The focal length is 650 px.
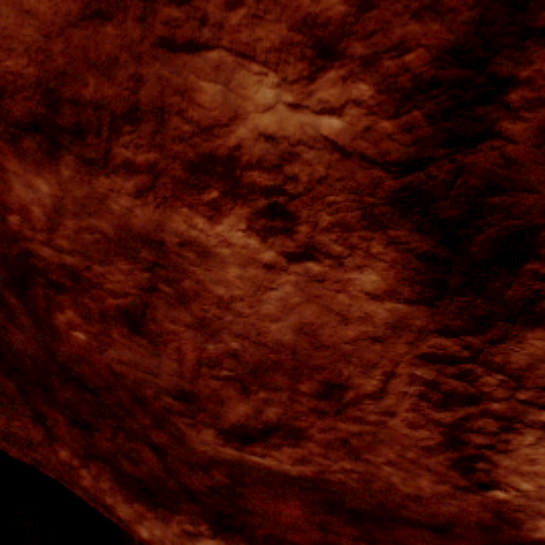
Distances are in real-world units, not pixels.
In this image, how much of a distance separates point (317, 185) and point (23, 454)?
110 inches

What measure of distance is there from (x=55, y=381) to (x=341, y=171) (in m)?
1.71

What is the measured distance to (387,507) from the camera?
1.96 metres

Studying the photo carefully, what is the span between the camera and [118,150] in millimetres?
1397

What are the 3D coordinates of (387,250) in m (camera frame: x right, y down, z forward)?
(0.24, -0.04, 1.35)

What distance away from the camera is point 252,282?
1.49m

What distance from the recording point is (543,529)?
1.75 metres

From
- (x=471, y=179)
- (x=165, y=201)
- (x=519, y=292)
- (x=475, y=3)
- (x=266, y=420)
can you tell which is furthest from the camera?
(x=266, y=420)

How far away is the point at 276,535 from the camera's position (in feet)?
9.15

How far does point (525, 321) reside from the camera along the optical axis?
53.7 inches

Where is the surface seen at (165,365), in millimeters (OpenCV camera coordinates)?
(-311, 275, 1844)

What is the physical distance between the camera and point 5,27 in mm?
1319

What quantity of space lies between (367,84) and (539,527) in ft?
4.29

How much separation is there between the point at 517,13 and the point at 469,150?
0.77ft

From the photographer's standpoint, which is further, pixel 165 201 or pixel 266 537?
pixel 266 537

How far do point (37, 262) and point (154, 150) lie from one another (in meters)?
0.64

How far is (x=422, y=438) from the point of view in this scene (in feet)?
5.41

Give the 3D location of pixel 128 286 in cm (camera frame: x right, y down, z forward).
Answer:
(-38, 4, 168)

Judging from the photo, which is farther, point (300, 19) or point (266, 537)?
point (266, 537)

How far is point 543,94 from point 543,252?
32cm

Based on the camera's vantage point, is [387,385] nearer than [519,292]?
No

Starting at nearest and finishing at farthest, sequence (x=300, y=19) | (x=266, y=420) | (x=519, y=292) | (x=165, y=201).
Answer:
1. (x=300, y=19)
2. (x=519, y=292)
3. (x=165, y=201)
4. (x=266, y=420)

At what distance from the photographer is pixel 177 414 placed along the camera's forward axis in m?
1.99
